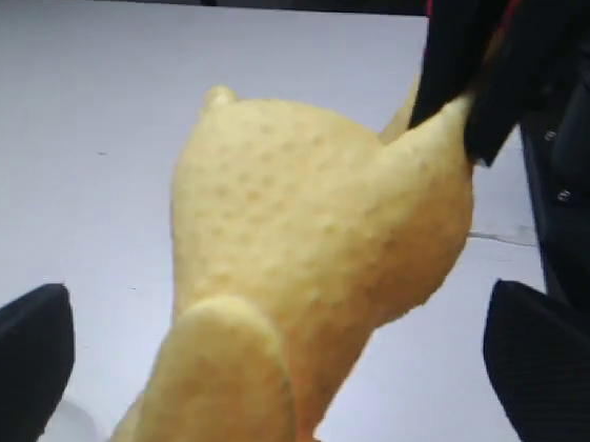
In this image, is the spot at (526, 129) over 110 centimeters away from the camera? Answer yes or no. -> no
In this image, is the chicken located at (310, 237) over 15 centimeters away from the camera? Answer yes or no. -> no
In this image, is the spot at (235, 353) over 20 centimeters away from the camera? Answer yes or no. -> no
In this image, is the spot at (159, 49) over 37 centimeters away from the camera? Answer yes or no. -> yes
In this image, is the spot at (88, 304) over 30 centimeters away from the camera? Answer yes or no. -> yes
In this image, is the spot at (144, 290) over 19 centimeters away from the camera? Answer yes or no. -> yes
